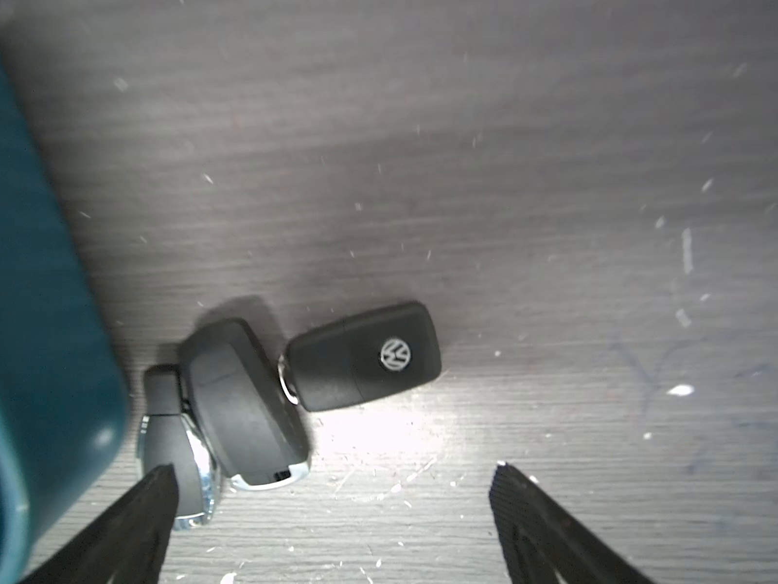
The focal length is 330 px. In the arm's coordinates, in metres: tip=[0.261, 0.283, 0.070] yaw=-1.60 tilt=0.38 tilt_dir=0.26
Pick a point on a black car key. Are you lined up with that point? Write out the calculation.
Black car key: pixel (365, 357)
Going straight down, the gripper lands at: (359, 412)
Gap right in the image: about 0.002 m
Gap up in the image: about 0.023 m
Image right, in the arm's axes = (cos(yaw), sin(yaw)) = (cos(-1.60), sin(-1.60)) = (-0.029, -1.000)
Image up, in the arm's axes = (-sin(yaw), cos(yaw)) = (1.000, -0.029)
Move = gap right * image right + gap up * image up = 0.002 * (-0.029, -1.000) + 0.023 * (1.000, -0.029) = (0.023, -0.003) m
Target = tip + move = (0.261, 0.283) + (0.023, -0.003) = (0.284, 0.280) m
Distance to move = sqrt(0.023^2 + (-0.003)^2) = 0.023 m
Lined up (within 0.02 m)? 0.023 >= 0.02, so no
